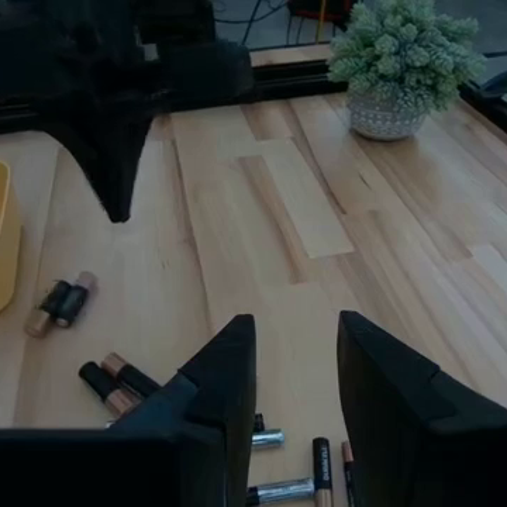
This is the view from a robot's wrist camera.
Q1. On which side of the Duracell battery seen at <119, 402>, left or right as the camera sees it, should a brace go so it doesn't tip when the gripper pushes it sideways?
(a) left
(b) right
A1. (a) left

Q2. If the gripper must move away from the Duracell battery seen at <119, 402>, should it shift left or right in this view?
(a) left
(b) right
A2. (b) right

